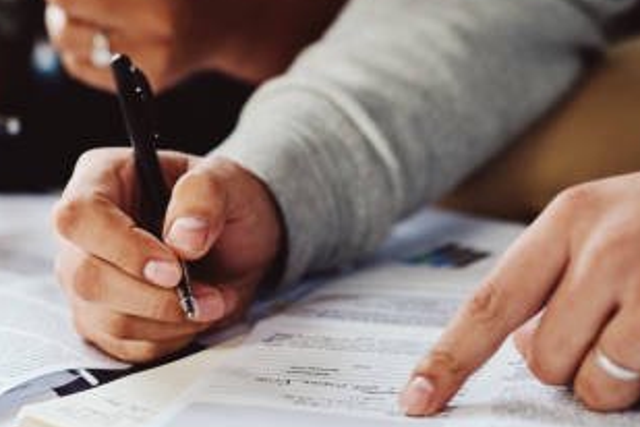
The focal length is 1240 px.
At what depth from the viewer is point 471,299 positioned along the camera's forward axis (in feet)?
1.84

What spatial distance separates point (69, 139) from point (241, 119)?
23 cm

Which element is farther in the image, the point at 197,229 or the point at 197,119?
the point at 197,119

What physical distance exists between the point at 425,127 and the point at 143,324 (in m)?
0.26

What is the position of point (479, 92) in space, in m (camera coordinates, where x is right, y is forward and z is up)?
(0.11, 0.85, 0.08)

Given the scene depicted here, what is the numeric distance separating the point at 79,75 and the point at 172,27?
82 mm

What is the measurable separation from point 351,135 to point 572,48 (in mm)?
255

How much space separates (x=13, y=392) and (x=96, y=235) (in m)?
0.09

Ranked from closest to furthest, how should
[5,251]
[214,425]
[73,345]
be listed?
1. [214,425]
2. [73,345]
3. [5,251]

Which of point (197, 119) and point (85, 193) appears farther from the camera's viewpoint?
point (197, 119)

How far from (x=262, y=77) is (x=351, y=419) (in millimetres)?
502

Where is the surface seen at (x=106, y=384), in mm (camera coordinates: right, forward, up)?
(-106, 607, -85)

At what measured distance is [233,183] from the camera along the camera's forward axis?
69cm

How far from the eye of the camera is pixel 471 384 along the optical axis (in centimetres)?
58

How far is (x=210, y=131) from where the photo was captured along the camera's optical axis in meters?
0.79

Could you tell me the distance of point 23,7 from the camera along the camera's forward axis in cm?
120

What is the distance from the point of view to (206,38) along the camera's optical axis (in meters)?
0.95

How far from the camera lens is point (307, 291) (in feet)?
2.44

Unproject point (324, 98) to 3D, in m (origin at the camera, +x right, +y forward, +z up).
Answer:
(0.00, 0.78, 0.07)

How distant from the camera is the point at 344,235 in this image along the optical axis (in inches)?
29.8

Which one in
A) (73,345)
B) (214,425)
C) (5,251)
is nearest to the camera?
(214,425)

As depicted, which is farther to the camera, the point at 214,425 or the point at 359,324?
the point at 359,324

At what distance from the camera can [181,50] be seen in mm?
921
